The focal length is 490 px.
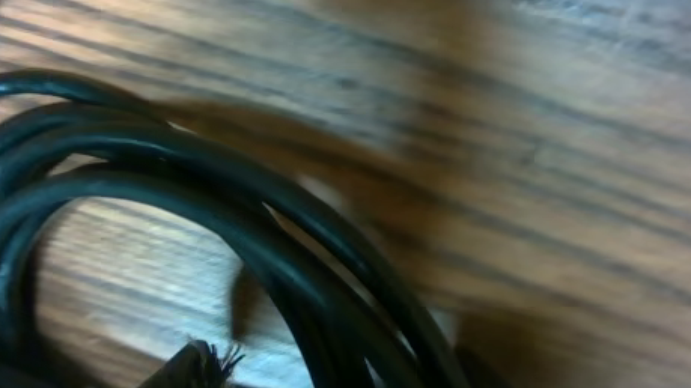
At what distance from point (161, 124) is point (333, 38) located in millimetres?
36

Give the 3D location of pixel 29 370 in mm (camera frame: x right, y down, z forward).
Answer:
(-71, 40, 108)

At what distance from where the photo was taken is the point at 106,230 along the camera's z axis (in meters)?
0.101

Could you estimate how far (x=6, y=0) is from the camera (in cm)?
8.8

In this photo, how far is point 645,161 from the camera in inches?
3.24

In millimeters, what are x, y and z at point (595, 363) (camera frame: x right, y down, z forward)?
(49, 33, 96)

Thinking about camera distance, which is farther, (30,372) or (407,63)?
(30,372)

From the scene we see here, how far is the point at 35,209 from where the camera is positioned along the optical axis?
92 mm

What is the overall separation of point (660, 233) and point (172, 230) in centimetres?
9.1

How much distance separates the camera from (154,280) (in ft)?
0.338

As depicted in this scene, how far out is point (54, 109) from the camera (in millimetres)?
91

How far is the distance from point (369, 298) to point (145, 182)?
0.147ft

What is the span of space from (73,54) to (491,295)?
91 mm

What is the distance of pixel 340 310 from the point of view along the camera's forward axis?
0.270 feet

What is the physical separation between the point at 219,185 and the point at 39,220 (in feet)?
0.136

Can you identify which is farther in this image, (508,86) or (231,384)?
(231,384)

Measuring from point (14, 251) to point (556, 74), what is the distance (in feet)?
0.356

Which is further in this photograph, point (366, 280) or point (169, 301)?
point (169, 301)

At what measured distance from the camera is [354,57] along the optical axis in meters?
0.083

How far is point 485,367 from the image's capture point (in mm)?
81

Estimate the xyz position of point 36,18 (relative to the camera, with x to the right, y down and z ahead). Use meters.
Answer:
(-0.057, -0.032, 0.088)
